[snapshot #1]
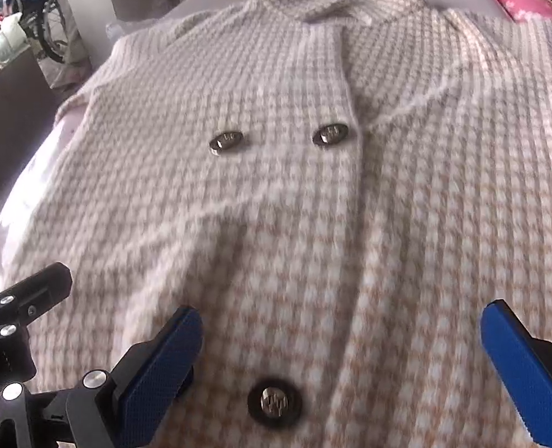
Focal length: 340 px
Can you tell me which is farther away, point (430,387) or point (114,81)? point (114,81)
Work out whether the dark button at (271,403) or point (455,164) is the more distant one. point (455,164)
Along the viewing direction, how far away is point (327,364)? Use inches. 6.3 inches
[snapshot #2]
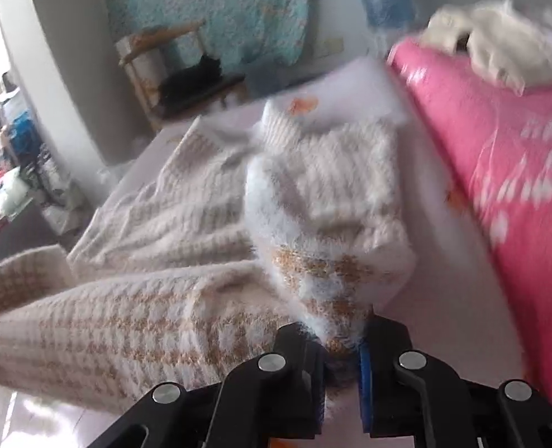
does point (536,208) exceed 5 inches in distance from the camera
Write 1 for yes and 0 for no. 1
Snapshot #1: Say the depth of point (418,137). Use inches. 9.4 inches
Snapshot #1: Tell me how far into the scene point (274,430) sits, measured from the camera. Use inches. 5.8 inches
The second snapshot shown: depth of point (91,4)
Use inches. 59.2 inches
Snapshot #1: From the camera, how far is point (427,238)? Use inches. 7.7 inches
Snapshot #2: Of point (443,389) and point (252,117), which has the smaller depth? point (443,389)
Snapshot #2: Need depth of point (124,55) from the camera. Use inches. 63.3 inches
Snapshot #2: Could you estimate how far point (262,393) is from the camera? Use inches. 2.8 inches
